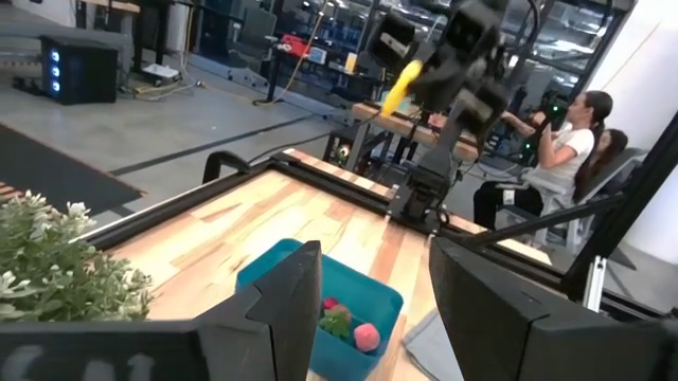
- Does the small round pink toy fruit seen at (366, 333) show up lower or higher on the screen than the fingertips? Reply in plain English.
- The small round pink toy fruit seen at (366, 333) is lower in the image.
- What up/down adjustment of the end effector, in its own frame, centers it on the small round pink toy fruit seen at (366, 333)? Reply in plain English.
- In gripper coordinates, the vertical correction needed to align with the small round pink toy fruit seen at (366, 333) is 9.9 inches down.
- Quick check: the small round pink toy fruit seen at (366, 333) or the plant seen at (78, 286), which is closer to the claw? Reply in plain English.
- The jaws are nearer to one of the small round pink toy fruit seen at (366, 333) and the plant seen at (78, 286), namely the plant.
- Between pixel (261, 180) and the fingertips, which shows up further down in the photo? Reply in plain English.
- The fingertips are further down in the photo.
